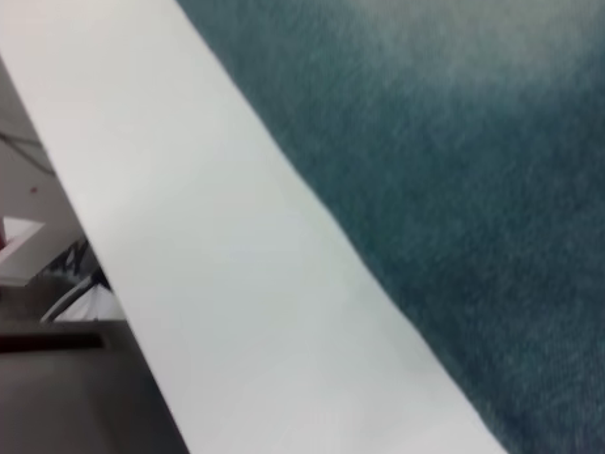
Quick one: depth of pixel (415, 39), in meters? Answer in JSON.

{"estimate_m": 0.227}

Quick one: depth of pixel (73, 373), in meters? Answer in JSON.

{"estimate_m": 0.602}

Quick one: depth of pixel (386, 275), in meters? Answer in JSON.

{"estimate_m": 0.225}

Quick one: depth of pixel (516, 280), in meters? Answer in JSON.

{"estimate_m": 0.207}

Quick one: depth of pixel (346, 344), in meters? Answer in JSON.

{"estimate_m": 0.233}

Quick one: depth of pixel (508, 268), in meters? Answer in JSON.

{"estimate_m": 0.208}

